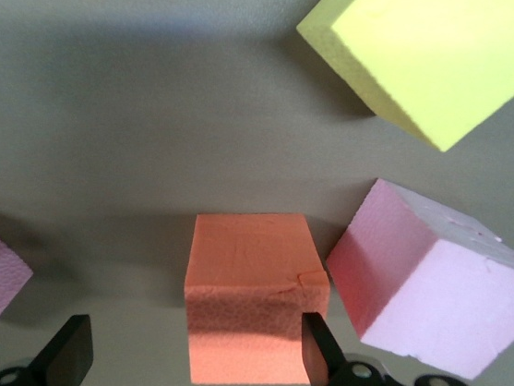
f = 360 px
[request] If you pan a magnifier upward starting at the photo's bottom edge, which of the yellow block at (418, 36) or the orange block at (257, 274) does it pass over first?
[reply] the orange block
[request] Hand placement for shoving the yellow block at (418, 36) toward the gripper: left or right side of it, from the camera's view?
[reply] right
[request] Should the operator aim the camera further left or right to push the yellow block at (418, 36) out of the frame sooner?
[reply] left
